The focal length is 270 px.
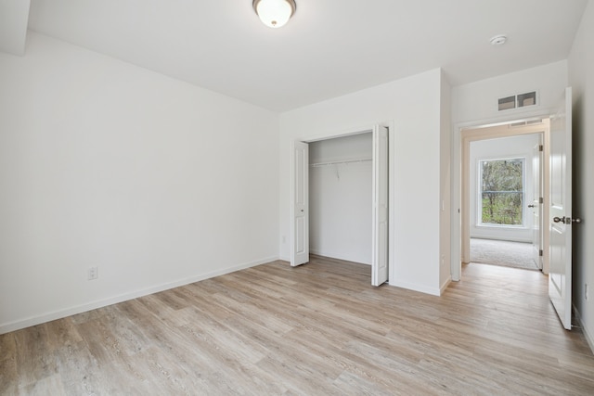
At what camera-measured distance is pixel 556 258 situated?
2.71 m

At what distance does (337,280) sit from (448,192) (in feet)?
6.29

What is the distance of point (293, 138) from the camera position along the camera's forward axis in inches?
181

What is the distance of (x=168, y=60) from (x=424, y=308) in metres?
3.87

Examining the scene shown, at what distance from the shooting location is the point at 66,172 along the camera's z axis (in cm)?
267

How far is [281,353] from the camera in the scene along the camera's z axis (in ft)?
6.77

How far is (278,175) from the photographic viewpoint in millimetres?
4977

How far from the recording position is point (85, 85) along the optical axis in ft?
9.14

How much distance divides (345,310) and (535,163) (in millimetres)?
4509

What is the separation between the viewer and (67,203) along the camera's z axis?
2.67 meters

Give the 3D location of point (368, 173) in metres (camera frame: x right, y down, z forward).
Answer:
(1.20, -0.40, 4.56)

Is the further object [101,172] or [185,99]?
[185,99]

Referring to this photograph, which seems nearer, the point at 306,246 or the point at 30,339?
the point at 30,339

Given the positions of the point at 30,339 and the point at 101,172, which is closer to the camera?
the point at 30,339

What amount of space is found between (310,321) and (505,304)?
7.11ft

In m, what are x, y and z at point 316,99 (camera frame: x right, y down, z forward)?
(0.31, -1.55, 4.28)

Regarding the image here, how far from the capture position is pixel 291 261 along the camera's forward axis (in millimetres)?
4461

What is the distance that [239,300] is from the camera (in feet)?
10.1

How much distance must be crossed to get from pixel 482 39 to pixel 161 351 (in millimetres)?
3909

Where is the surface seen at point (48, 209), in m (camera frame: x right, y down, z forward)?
(-2.34, 0.10, 2.57)

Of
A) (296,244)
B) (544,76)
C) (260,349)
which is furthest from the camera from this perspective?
(296,244)

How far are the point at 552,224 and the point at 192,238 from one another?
13.7 feet

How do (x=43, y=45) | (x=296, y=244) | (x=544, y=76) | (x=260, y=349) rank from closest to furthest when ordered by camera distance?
(x=260, y=349), (x=43, y=45), (x=544, y=76), (x=296, y=244)
